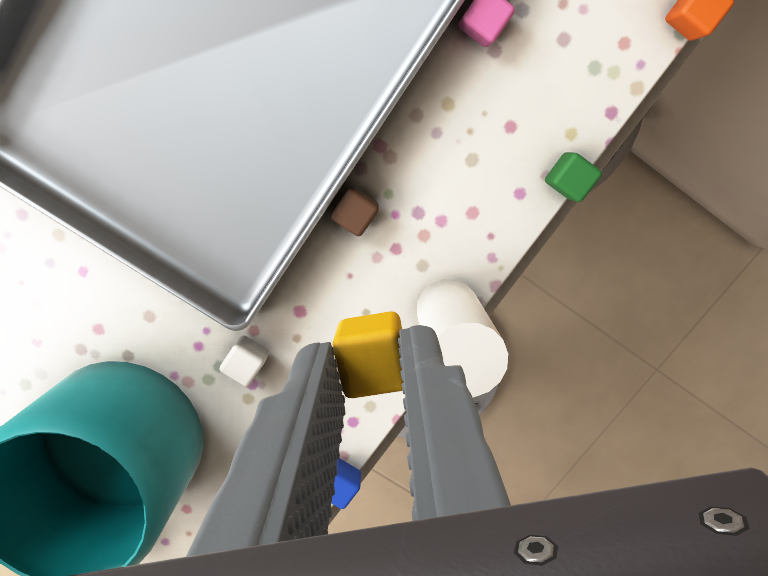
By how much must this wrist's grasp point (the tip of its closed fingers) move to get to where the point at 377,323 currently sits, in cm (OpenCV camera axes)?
(0.2, -1.5, 0.2)

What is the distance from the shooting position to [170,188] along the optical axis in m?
0.344

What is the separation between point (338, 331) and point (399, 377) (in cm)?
2.5

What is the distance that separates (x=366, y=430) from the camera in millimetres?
390

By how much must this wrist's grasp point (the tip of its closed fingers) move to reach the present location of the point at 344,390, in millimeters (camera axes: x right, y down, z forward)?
(-9, 7, 0)

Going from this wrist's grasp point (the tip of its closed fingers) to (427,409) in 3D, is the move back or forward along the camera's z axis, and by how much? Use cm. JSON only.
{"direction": "back", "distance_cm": 6.2}

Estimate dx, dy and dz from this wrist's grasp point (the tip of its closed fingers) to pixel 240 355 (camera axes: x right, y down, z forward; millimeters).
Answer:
(-85, 16, 168)

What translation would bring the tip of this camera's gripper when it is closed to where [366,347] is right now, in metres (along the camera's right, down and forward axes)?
(-0.002, -0.008, -0.005)

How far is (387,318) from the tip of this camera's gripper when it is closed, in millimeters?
18

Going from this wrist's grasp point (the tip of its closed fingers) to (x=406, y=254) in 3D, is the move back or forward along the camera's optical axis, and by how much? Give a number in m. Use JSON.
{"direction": "forward", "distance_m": 0.175}

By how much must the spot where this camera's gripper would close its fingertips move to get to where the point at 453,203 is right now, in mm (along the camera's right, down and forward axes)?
(47, -79, 167)

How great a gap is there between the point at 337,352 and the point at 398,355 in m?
0.019

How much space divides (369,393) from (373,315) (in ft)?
0.089

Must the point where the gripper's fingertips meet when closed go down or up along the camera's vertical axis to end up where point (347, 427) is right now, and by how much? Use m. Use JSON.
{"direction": "down", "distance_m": 0.070}

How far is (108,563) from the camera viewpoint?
0.342m

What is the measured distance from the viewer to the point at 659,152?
1094mm

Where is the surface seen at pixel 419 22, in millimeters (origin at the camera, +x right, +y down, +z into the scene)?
(20, -151, 321)

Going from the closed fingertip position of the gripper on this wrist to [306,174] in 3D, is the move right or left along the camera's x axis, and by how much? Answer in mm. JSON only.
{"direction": "left", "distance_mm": 43}

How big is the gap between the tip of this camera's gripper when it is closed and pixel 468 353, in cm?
10.7

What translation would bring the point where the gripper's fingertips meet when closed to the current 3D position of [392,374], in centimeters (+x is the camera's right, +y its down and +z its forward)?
(0.7, 0.1, -0.3)
